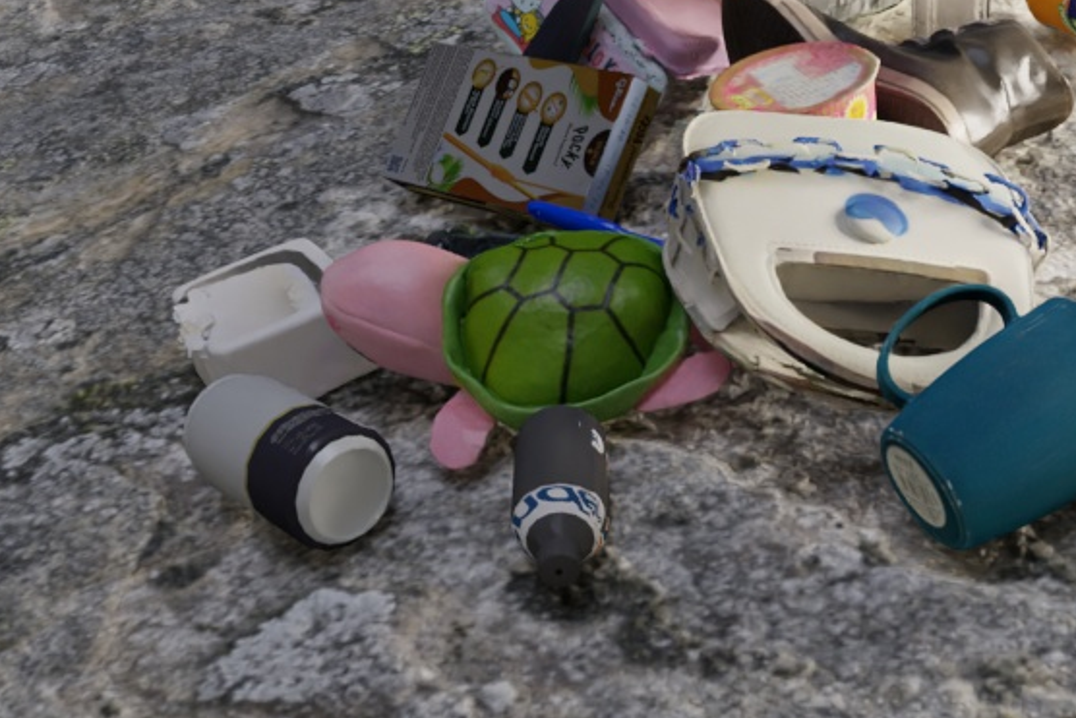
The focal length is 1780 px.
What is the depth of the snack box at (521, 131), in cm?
116.6
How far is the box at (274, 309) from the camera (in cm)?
103.7
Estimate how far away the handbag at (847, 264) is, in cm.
89.5
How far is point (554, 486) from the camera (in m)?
0.821
